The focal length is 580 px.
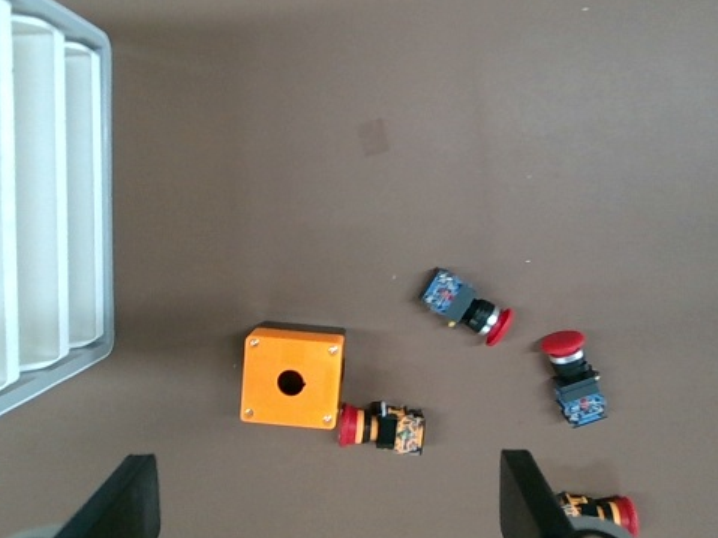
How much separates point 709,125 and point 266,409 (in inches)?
17.85

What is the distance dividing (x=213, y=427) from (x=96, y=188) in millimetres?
239

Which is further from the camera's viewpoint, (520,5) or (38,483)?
(38,483)

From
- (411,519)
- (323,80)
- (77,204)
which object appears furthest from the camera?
(411,519)

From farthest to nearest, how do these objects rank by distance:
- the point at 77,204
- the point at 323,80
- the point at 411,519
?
the point at 411,519, the point at 323,80, the point at 77,204

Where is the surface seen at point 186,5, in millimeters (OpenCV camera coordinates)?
(-151, -232, 501)

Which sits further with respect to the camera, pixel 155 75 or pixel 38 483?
pixel 38 483

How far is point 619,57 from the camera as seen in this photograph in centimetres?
49.4

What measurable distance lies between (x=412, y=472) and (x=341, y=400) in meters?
0.096

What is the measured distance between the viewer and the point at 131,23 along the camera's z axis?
1.657 feet

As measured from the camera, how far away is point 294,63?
50.4 cm

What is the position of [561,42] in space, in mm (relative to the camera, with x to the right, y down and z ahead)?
(177, -198, 494)

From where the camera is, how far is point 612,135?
0.502 metres

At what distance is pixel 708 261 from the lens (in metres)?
0.511

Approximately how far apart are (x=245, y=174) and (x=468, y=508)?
369mm

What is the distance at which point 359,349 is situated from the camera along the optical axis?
53.1 centimetres

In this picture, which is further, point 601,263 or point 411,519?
point 411,519

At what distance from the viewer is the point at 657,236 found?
51.0 centimetres

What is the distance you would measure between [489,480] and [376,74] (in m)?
0.383

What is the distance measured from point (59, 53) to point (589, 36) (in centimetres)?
42.7

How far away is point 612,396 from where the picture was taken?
20.80 inches

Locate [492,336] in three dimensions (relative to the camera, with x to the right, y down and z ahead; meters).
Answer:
(0.115, 0.058, 0.501)

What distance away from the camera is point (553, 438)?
1.754 feet
